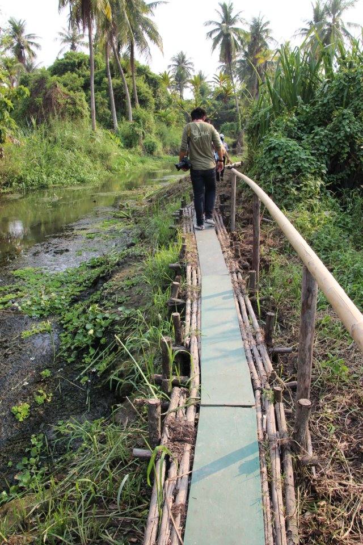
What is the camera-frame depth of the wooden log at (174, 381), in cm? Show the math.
Opposite edges: (150, 378), (188, 381)
Actual size across the view ≈ 25.5 cm
Apparent size = √((188 - 150)² + (381 - 378)²) = 38 px
Focal length ≈ 390 px
Depth = focal length × actual size / apparent size = 390 × 25.5 / 38 = 261.7 cm
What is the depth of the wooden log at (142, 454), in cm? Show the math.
Opposite edges: (132, 452), (151, 454)
Actual size across the view ≈ 10.4 cm
Apparent size = √((151 - 132)² + (454 - 452)²) = 19 px
Depth = focal length × actual size / apparent size = 390 × 10.4 / 19 = 213.5 cm
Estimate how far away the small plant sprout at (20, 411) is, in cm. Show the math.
Opposite edges: (21, 402), (21, 422)
Actual size across the view ≈ 17.2 cm
Apparent size = 422 - 402 = 20 px
Depth = focal length × actual size / apparent size = 390 × 17.2 / 20 = 335.4 cm
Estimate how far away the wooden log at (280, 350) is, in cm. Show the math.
Opposite edges: (271, 350), (293, 350)
Actual size across the view ≈ 16.8 cm
Apparent size = 293 - 271 = 22 px
Depth = focal length × actual size / apparent size = 390 × 16.8 / 22 = 297.8 cm
